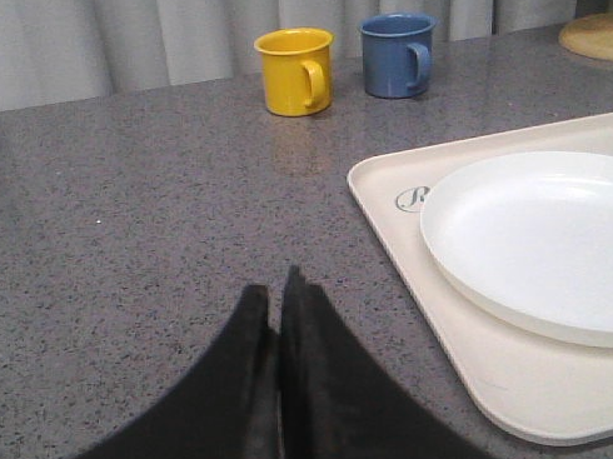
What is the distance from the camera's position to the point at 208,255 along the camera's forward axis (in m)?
0.415

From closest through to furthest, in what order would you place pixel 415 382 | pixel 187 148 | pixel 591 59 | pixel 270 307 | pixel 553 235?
pixel 415 382 → pixel 270 307 → pixel 553 235 → pixel 187 148 → pixel 591 59

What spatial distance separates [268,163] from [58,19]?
312 millimetres

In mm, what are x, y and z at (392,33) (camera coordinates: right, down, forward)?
(89, -205, 632)

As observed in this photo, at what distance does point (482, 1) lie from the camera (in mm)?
739

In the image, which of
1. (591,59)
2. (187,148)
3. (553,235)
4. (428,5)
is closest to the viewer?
(553,235)

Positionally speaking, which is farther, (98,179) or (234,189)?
(98,179)

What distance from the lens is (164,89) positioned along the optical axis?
0.703 metres

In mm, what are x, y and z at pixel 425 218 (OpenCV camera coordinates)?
(77, -7, 400)

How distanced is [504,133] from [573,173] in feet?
0.247

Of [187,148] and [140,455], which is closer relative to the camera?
[140,455]

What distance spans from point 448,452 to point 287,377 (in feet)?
0.138

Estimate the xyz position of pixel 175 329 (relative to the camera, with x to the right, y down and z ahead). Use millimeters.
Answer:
(-75, 57, 356)

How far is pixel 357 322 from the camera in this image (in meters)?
0.351

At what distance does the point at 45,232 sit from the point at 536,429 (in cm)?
35.7

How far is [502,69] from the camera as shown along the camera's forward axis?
665 millimetres

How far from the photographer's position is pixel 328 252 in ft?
1.342

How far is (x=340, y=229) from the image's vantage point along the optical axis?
43.0cm

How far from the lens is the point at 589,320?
1.100ft

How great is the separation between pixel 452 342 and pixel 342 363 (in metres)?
0.242

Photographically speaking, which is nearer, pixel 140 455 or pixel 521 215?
pixel 140 455

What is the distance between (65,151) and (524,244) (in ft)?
1.373

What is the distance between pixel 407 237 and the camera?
0.413 m
